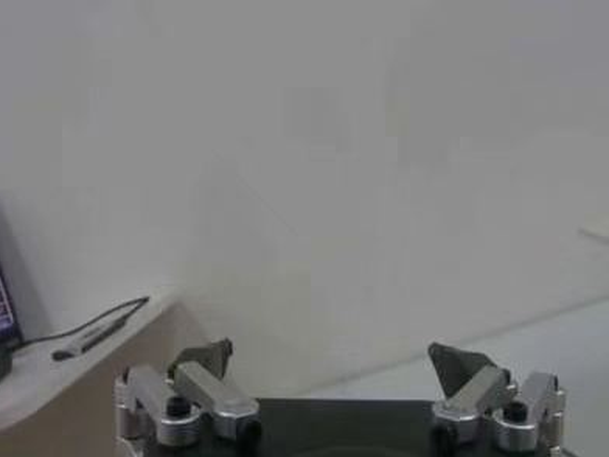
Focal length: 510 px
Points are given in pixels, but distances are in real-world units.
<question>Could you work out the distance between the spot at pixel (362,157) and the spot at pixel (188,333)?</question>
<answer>About 0.360 meters</answer>
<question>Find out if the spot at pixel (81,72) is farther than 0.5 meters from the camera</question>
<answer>Yes</answer>
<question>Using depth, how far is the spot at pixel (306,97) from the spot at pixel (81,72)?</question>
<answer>About 0.328 meters</answer>
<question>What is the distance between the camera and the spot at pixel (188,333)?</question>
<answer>About 0.759 meters</answer>
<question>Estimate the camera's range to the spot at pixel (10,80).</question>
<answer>About 0.750 meters</answer>
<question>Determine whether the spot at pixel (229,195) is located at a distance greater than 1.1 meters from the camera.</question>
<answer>No</answer>
